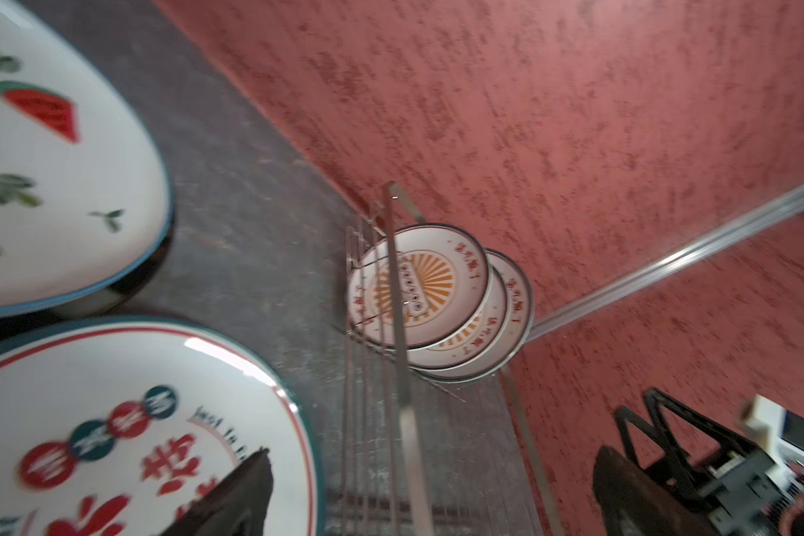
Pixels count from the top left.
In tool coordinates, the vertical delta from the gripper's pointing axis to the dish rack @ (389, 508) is 0.253 m down.
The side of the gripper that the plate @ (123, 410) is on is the left.
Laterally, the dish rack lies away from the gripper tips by 0.041 m to the left.
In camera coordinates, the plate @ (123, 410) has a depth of 0.174 m.
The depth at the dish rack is 0.330 m.
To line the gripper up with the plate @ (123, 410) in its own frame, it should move 0.164 m to the left and 0.048 m down.
